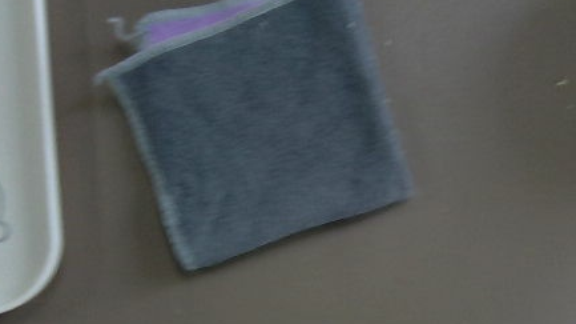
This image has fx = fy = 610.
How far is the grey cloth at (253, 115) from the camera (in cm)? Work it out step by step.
Real size ~ 12.6 cm
Edges: (142, 153), (375, 74)
Apparent size = sqrt((375 - 142)**2 + (153 - 74)**2) = 246 px
Depth = focal length * real size / apparent size = 610 * 12.6 / 246 = 31.2 cm
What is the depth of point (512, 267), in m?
0.322
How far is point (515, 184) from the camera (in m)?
0.324
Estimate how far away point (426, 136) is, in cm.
32.3
